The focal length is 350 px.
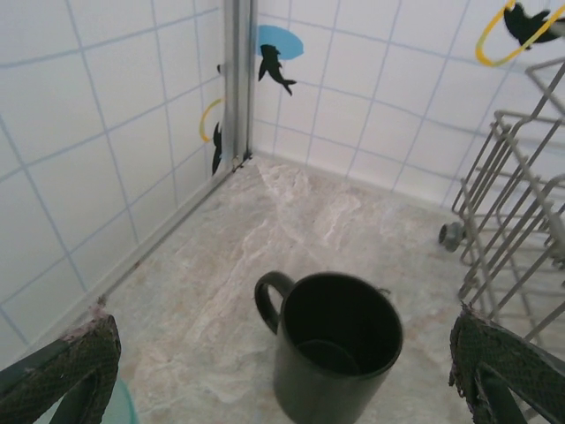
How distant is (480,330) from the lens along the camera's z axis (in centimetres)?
8.2

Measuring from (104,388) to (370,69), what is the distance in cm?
46.2

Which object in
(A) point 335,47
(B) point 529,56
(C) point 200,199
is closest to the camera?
(B) point 529,56

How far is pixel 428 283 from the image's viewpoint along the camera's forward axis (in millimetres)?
383

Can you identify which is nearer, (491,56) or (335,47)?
(491,56)

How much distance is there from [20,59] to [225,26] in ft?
0.906

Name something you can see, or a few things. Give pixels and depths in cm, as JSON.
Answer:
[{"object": "black mug", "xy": [334, 350], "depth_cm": 30.6}]

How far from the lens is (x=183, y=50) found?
1.318 ft

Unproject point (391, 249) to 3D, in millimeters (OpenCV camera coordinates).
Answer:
(134, 43, 420)

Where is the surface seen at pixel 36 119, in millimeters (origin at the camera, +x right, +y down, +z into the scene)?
(-194, -74, 271)

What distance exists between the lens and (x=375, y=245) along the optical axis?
1.388 ft

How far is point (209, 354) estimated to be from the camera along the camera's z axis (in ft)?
0.990

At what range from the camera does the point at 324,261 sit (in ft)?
1.299

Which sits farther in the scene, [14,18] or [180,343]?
[180,343]

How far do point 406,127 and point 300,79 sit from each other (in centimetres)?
16.4

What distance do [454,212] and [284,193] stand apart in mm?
250

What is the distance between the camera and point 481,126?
43.8cm

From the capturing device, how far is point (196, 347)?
0.306 m
